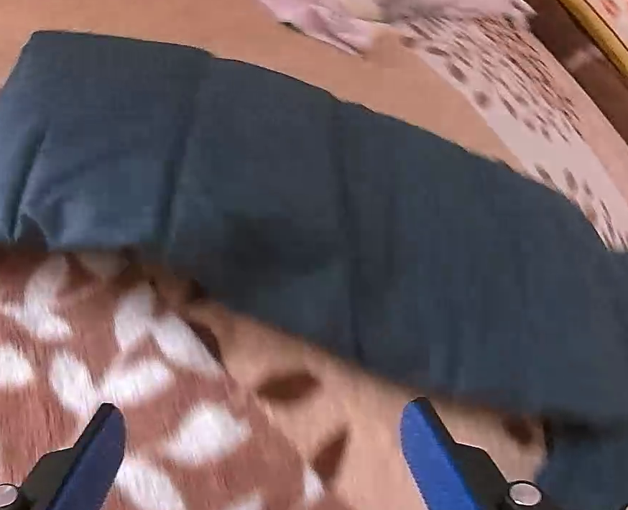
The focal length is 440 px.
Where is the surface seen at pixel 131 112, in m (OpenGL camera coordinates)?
(-0.075, 0.062, -0.168)

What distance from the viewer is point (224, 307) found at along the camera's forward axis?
6.80 inches

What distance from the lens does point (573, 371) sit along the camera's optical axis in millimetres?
199

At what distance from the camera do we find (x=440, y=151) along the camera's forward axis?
0.249m

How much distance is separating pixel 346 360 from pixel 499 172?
0.556ft

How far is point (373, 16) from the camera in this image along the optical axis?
35.0 centimetres

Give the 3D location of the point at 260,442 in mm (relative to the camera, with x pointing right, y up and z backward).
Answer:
(-19, -70, -153)

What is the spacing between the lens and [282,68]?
0.270 meters

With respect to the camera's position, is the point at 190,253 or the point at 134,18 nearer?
the point at 190,253

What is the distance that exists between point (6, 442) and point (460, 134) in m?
0.349

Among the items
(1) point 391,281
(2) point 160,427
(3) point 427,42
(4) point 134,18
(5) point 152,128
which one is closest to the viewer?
(2) point 160,427

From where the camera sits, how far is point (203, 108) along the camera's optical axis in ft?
0.603

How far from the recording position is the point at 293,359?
176mm

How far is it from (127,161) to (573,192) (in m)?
0.418

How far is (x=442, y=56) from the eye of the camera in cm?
40.4

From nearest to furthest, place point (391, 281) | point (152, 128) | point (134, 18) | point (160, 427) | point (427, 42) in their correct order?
point (160, 427) → point (152, 128) → point (391, 281) → point (134, 18) → point (427, 42)

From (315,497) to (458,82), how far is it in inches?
14.73

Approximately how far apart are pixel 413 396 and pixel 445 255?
69 millimetres

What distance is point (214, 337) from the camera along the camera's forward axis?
166 mm

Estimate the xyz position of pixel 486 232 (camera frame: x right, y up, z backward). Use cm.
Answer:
(9.5, 1.4, -22.9)

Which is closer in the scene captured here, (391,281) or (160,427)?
(160,427)

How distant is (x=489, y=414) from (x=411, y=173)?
132 mm

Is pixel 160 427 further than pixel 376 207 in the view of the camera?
No
